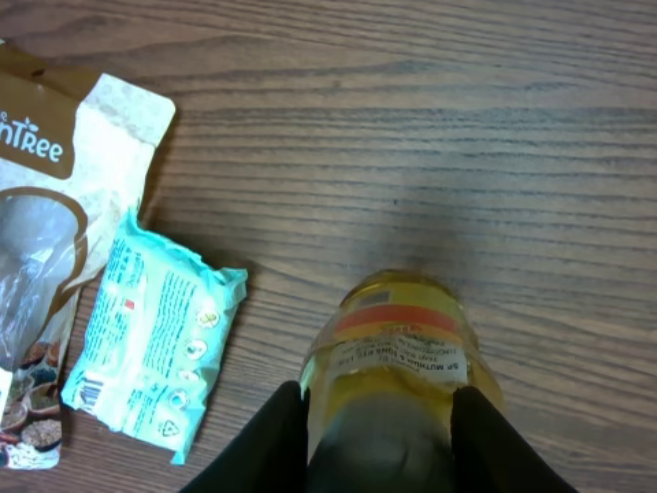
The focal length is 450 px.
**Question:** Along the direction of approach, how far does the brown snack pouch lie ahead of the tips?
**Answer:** 16.7 centimetres.

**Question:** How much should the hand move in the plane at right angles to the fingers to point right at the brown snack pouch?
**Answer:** Left: 17.9 centimetres, then up: 3.0 centimetres.

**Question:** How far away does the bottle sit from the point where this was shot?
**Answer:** 9.4 centimetres.

